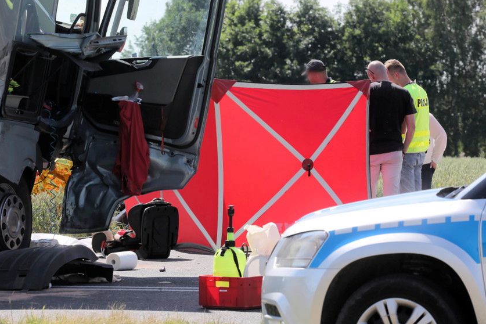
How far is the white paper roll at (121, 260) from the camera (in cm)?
1895.3
